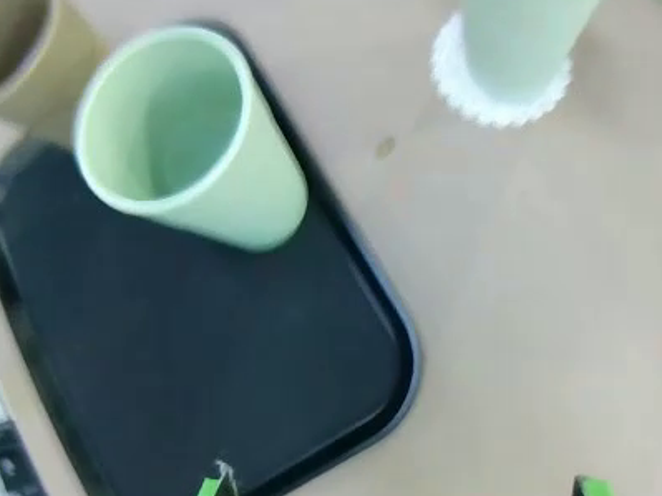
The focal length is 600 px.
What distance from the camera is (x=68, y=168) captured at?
445mm

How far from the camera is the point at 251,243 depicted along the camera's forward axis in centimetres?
37.7

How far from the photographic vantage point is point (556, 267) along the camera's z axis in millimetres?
369

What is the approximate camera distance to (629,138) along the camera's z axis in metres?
0.372

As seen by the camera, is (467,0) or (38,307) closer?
(467,0)

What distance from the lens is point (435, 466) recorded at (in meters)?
0.362

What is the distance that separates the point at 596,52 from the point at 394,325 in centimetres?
24.2

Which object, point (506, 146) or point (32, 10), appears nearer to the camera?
point (32, 10)

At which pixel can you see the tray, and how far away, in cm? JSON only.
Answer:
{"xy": [241, 359], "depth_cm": 39.3}

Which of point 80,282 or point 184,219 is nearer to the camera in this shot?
point 184,219

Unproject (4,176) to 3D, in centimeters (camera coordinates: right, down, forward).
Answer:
(-27.3, -6.6, 45.1)

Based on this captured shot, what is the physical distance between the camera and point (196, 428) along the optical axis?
1.286 ft

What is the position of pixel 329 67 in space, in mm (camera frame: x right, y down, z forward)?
(-3, -130, 418)

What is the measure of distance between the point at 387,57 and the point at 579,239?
183 millimetres

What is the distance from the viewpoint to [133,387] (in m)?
0.406

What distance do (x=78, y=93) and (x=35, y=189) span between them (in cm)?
15.5

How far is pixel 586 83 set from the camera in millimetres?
384

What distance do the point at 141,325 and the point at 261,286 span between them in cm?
9.4

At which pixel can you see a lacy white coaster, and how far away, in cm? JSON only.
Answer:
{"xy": [506, 111], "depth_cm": 38.9}
